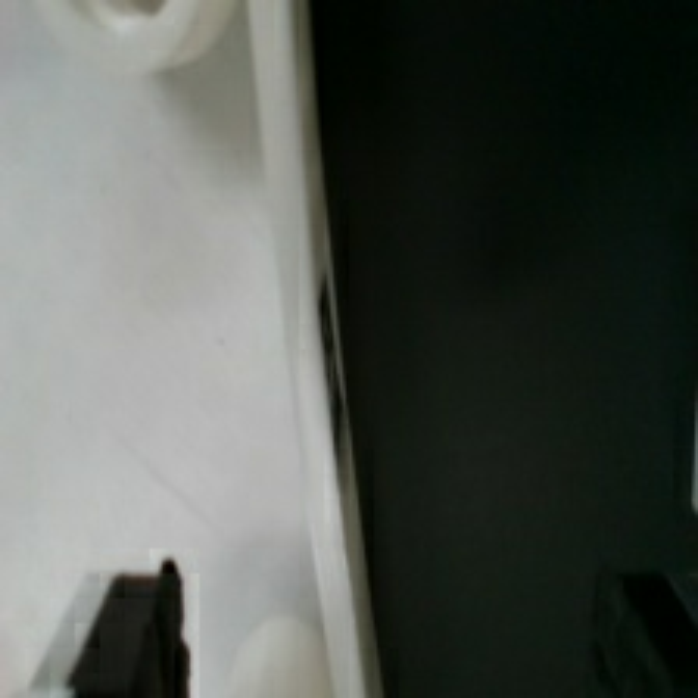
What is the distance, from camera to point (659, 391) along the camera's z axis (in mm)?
117

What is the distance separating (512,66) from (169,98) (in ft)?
0.23

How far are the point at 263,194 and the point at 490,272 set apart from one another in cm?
5.2

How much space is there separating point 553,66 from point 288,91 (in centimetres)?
5.5

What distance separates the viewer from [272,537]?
127 millimetres

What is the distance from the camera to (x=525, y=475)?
123 millimetres

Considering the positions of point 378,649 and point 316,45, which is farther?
point 378,649

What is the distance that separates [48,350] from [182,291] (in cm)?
3.5

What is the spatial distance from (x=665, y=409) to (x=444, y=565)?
0.06 metres

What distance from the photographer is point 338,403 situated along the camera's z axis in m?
0.12

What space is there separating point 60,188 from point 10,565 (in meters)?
0.06

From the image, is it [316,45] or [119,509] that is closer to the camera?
[316,45]

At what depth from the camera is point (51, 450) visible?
0.12 metres

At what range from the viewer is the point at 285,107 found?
10.0 cm

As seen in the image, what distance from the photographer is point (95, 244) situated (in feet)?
0.36

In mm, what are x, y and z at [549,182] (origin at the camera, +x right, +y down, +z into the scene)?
(43, -20, 107)

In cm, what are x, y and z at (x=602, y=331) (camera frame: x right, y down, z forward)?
(5.8, -0.2, 11.5)

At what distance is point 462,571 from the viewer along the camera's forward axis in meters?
0.13

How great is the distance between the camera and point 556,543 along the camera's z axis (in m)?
0.13

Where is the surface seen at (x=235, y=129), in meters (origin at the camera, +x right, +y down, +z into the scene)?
(-0.025, -0.025, 0.103)

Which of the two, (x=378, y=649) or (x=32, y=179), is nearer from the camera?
(x=32, y=179)
